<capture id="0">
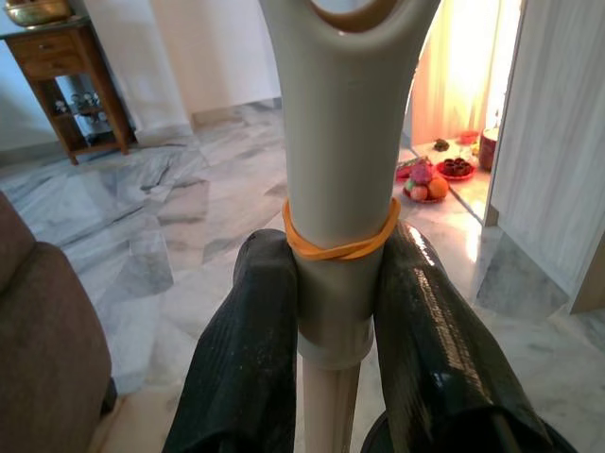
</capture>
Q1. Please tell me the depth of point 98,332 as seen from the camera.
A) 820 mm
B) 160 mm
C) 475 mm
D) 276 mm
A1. A

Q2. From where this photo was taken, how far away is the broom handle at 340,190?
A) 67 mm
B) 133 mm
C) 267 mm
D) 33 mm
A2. A

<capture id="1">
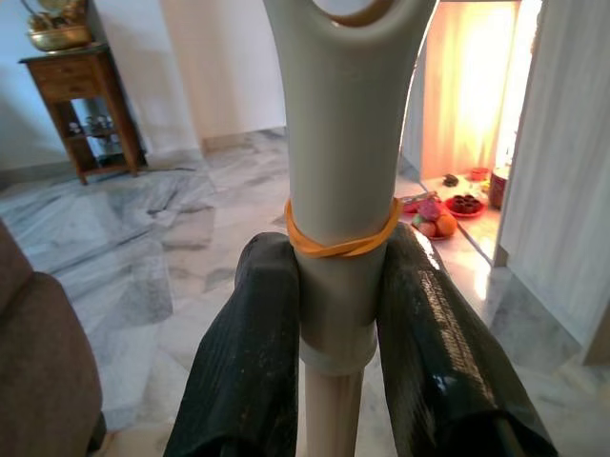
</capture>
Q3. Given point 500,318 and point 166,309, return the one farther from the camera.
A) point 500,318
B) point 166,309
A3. B

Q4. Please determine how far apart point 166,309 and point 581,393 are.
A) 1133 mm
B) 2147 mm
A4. A

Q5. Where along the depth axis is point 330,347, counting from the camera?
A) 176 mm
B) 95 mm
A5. B

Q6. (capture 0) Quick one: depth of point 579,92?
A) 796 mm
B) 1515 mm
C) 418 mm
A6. A

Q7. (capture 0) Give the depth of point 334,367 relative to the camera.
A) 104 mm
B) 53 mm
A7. A

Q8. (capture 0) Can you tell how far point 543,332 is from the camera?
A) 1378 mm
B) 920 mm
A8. B

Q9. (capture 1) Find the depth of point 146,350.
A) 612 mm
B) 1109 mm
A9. B

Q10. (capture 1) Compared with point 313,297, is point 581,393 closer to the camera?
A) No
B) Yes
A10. A

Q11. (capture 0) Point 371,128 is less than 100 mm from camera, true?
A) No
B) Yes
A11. B

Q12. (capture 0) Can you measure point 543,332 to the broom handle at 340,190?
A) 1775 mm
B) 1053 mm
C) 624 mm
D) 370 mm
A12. B

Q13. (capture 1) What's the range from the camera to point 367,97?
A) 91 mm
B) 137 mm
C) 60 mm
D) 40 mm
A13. C

